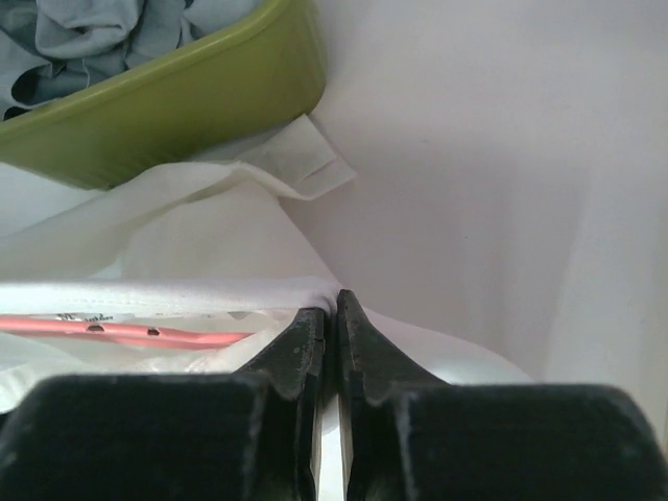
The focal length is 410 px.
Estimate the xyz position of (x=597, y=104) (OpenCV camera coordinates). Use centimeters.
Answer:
(25.4, -14.2, 39.4)

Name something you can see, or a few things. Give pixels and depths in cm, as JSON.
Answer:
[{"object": "white shirt", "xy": [188, 240], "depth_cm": 40.4}]

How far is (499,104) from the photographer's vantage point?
1.361 feet

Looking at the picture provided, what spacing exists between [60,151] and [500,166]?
16.49 inches

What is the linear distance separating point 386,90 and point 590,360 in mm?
331

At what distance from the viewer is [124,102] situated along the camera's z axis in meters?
0.329

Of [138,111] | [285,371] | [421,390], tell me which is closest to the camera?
[421,390]

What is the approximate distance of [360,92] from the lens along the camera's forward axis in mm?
451

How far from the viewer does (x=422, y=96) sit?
43.5 cm

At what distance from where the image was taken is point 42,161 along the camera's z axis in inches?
14.93

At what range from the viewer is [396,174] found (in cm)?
42.1

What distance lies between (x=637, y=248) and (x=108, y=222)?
50.3 cm

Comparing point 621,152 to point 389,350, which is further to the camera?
point 621,152

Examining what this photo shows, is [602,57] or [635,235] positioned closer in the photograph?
[635,235]

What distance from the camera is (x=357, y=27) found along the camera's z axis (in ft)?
1.553

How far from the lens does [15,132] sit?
323 mm

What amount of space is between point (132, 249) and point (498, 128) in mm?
389

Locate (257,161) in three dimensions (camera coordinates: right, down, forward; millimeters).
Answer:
(-90, -100, 458)
